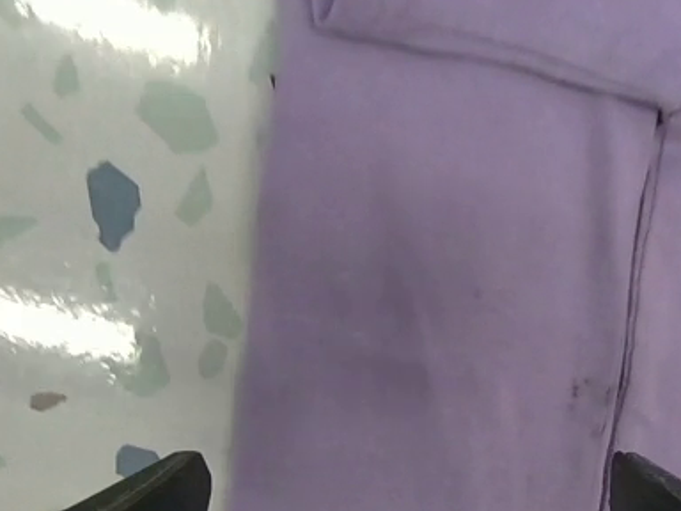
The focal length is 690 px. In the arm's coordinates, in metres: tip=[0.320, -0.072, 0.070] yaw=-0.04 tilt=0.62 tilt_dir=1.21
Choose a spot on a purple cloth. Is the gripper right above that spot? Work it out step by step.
Purple cloth: at (584, 155)
Where the gripper would land: (368, 383)
Gap right in the image: about 0.063 m
Gap up in the image: about 0.066 m
Image right, in the arm's axes = (cos(yaw), sin(yaw)) = (cos(-0.04), sin(-0.04)) = (0.999, -0.040)
Image up, in the arm's axes = (-sin(yaw), cos(yaw)) = (0.040, 0.999)
Move = gap right * image right + gap up * image up = 0.063 * (0.999, -0.040) + 0.066 * (0.040, 0.999) = (0.066, 0.063) m
Goal = tip + move = (0.320, -0.072) + (0.066, 0.063) = (0.386, -0.009) m
Length of the move = sqrt(0.066^2 + 0.063^2) = 0.091 m
Lined up (within 0.02 m)? 0.091 >= 0.02, so no
